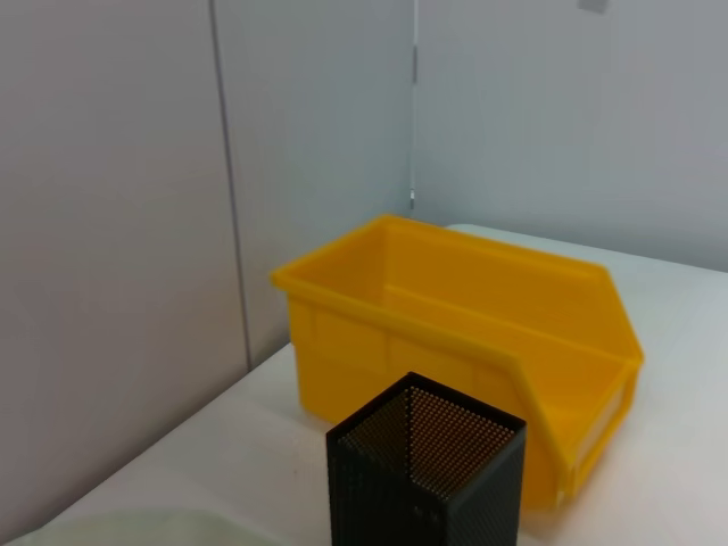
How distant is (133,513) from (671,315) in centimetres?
50.0

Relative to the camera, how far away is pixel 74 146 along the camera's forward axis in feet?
1.28

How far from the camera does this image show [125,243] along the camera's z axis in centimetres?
43.9

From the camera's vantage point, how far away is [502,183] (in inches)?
33.21

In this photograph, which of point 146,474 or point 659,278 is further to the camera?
point 659,278

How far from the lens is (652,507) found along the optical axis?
1.419 ft

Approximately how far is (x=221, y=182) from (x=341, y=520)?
269 millimetres

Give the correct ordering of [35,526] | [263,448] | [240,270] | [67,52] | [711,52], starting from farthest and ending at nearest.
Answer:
[711,52], [240,270], [263,448], [35,526], [67,52]

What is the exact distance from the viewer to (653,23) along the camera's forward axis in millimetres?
709

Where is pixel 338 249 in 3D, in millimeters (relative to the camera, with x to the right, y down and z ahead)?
(-13, -19, 510)

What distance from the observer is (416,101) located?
0.85m

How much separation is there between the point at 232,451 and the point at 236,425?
28 mm

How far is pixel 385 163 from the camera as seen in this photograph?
0.79 m

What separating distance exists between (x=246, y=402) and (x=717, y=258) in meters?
0.55

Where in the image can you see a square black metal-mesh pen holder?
(427, 476)

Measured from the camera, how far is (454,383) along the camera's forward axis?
40.8 centimetres

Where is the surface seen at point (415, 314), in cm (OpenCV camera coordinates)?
(4.8, 3.2, 56.4)

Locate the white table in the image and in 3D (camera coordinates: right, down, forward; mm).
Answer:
[671, 456], at (213, 123, 474)

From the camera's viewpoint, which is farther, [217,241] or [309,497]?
[217,241]

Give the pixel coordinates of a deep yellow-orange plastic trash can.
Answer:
[455,330]
